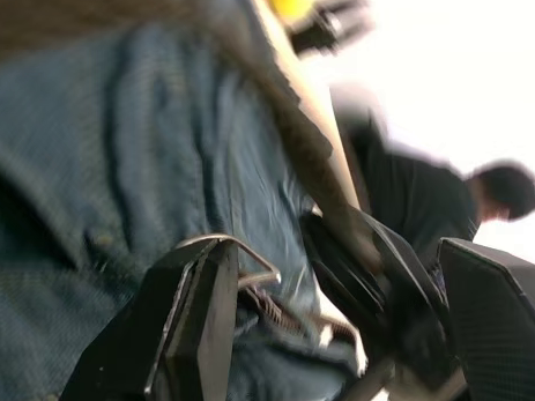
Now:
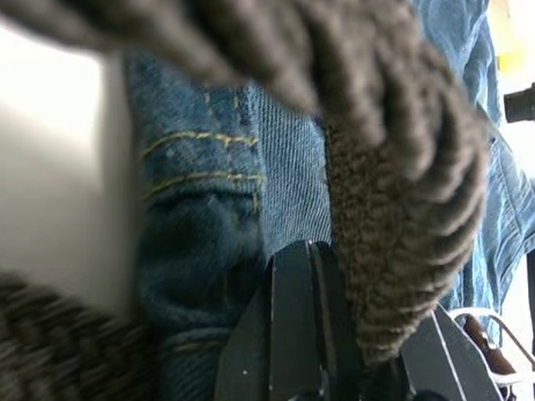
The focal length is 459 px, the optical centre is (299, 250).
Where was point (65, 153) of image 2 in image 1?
out of view
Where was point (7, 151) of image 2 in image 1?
out of view
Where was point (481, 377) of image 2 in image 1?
on the gripper
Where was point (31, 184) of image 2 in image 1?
out of view
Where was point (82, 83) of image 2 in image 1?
out of view
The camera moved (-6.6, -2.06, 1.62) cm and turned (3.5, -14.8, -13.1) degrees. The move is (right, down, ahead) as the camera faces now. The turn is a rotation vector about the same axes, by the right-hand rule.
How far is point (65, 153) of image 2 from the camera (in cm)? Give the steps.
Same point in image 1: out of view, so can't triangulate
Estimated depth ~ 7.6 cm
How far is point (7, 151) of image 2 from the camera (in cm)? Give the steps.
Same point in image 1: out of view, so can't triangulate
Estimated depth ~ 6.9 cm
